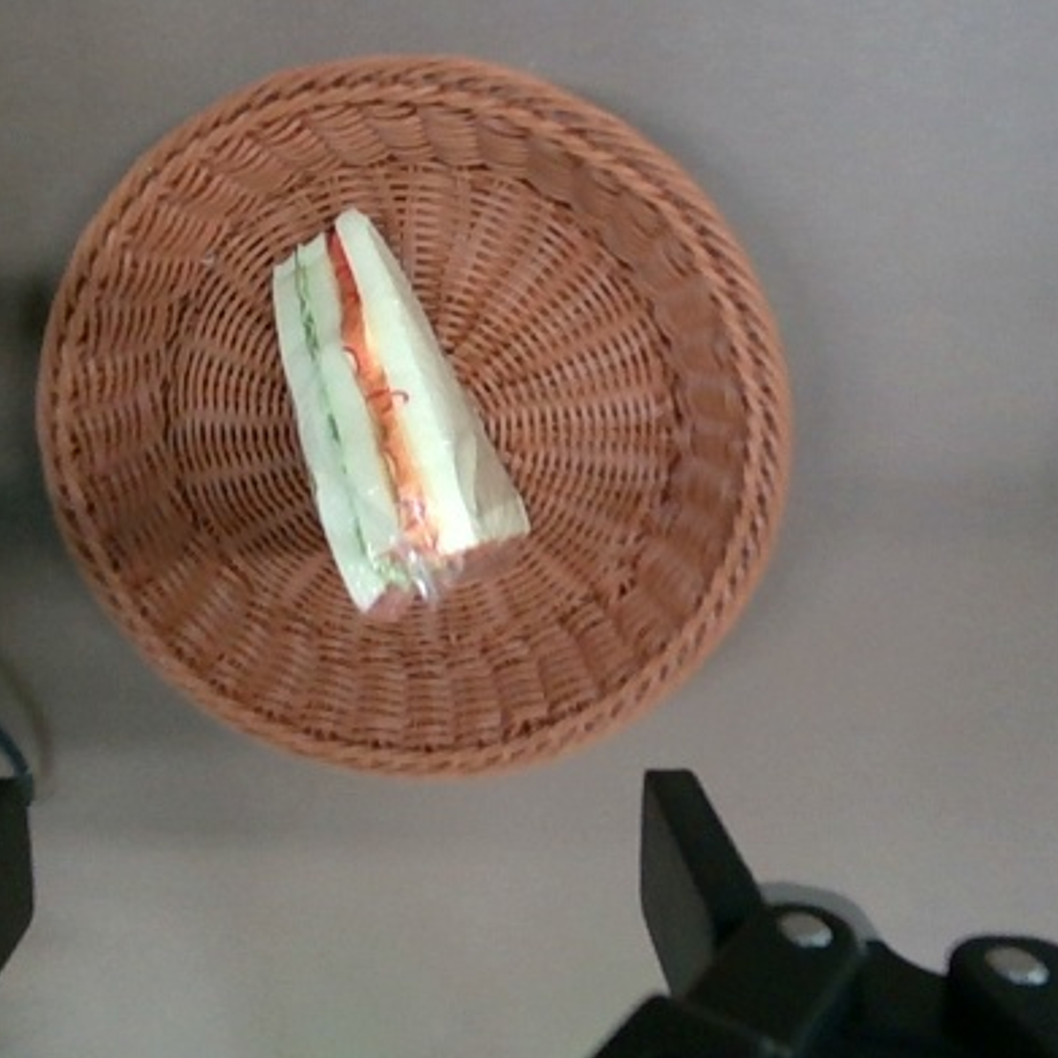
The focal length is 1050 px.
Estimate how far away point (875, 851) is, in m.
0.52
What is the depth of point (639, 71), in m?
0.41
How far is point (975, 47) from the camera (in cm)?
40.4
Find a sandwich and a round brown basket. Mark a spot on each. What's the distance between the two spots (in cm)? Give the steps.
Sandwich: pixel (420, 504), depth ≈ 34.4 cm
Round brown basket: pixel (588, 293), depth ≈ 42.5 cm
Offset across the image ≈ 10.3 cm
Depth offset = 42.5 − 34.4 = 8.1 cm
Total distance = √(offset across the image² + depth offset²) = √(10.3² + 8.1²) = 13.1 cm
